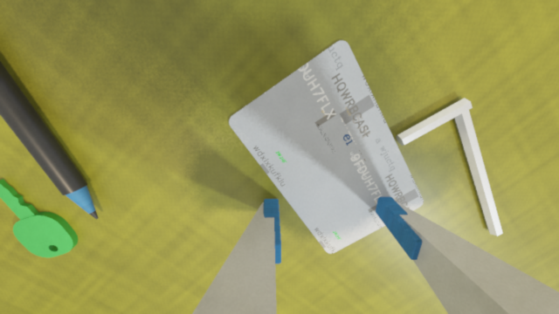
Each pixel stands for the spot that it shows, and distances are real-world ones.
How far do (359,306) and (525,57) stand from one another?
0.475ft

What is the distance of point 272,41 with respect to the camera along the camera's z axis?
77 millimetres

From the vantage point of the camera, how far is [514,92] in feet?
0.291

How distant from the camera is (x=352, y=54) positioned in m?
0.080

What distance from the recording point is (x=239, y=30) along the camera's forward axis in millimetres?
76

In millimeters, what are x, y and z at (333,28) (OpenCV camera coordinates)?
(19, -46, 77)

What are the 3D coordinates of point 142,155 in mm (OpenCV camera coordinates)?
(-57, -1, 90)

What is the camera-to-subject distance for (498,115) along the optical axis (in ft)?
0.301

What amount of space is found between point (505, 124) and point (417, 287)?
0.098 meters

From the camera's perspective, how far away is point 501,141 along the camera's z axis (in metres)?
0.096

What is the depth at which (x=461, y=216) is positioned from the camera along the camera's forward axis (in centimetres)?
10.9

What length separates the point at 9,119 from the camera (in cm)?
7.4
